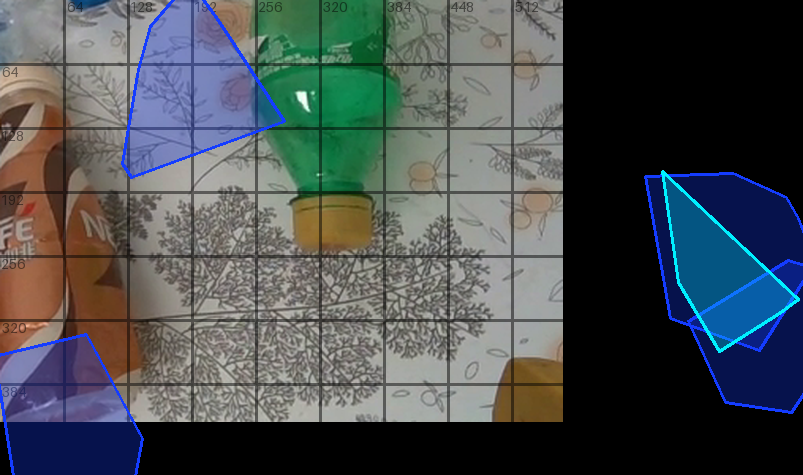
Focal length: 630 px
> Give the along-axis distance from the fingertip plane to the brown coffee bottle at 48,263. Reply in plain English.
That'd be 126 millimetres.
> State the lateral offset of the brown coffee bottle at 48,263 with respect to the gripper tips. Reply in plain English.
Just about 64 millimetres to the left.
